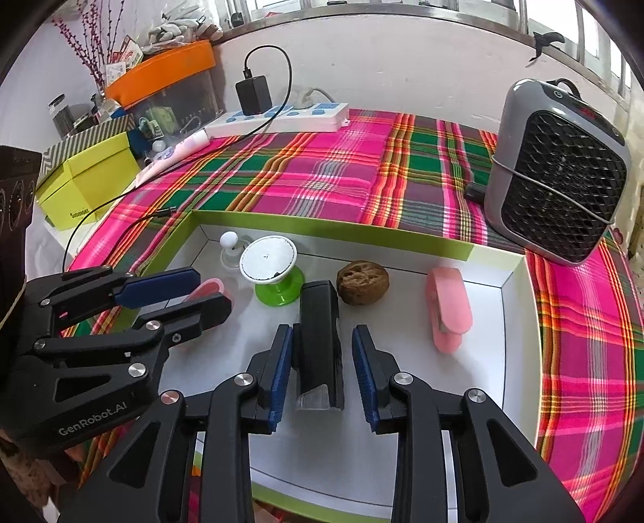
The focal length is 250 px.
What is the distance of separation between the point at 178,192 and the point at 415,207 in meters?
0.279

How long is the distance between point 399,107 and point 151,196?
1.497ft

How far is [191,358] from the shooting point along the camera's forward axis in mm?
137

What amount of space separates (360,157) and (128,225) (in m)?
0.304

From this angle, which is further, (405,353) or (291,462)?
(405,353)

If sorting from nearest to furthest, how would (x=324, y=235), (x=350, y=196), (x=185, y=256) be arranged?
(x=324, y=235)
(x=185, y=256)
(x=350, y=196)

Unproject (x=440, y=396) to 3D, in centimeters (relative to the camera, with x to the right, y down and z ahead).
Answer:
(4.2, 4.4, 7.2)

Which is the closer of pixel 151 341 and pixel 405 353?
pixel 151 341

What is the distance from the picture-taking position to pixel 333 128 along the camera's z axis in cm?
30.3

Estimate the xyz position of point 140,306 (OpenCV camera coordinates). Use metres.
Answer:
(-0.110, 0.022, 0.122)

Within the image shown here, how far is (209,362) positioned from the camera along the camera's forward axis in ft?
0.442

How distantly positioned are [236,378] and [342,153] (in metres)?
0.261

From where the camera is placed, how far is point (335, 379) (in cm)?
9.9

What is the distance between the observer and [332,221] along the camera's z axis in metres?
0.143

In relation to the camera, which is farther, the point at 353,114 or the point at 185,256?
the point at 353,114

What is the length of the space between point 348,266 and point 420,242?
1.73 inches

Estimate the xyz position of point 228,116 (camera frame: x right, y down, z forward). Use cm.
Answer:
(-17.2, -28.8, 37.6)

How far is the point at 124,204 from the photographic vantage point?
29.0cm

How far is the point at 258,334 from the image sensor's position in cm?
14.3

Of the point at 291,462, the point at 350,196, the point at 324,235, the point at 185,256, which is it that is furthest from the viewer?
the point at 350,196

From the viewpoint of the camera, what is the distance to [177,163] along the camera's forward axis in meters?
0.332

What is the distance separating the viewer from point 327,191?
0.710 feet

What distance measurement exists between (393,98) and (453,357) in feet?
1.517
